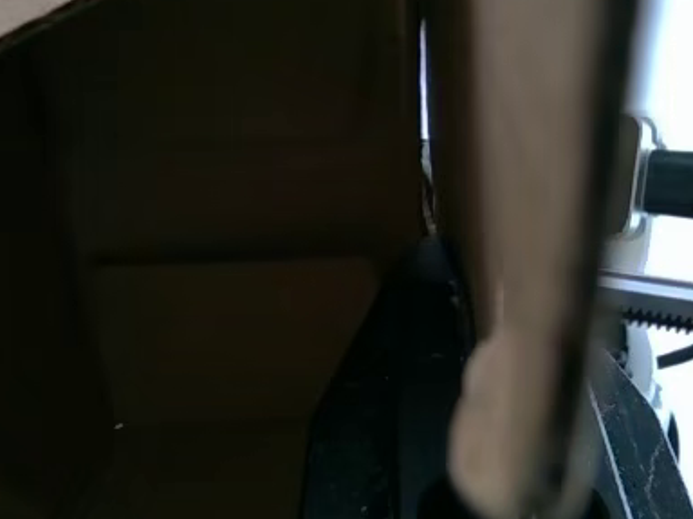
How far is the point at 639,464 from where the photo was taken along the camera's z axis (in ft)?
0.21

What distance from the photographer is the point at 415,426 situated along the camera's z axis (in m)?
0.07

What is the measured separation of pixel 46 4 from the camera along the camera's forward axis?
53 mm

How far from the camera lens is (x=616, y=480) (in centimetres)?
6.2

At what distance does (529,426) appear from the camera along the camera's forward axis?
63 mm

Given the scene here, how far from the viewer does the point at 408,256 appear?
0.282 ft
